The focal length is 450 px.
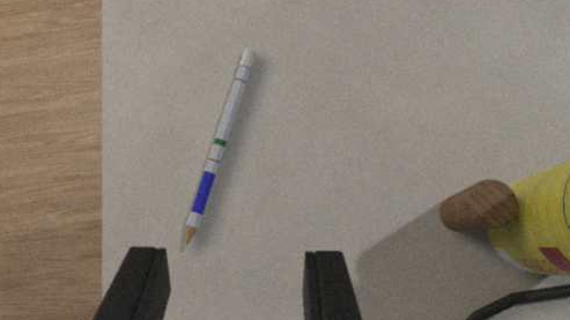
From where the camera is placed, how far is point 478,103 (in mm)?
294

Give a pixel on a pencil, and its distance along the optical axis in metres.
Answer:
(219, 144), 0.302 metres

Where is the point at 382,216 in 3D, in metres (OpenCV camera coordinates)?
(0.060, 0.035, 0.288)

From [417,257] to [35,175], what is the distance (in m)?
1.079

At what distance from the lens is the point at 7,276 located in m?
1.060

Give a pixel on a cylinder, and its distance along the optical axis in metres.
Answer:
[479, 207], 0.218 metres

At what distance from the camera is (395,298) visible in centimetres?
27.8

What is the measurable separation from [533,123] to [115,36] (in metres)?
0.296

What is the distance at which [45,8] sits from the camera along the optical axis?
1.191 meters

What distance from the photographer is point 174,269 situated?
299 mm

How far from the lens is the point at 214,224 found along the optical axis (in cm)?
30.1

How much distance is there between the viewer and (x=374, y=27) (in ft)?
1.025

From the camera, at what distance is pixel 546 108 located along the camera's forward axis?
0.945ft

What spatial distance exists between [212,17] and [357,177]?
15.8 centimetres

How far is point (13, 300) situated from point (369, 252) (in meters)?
1.064

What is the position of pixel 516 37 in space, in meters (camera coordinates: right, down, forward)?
(0.148, -0.079, 0.298)
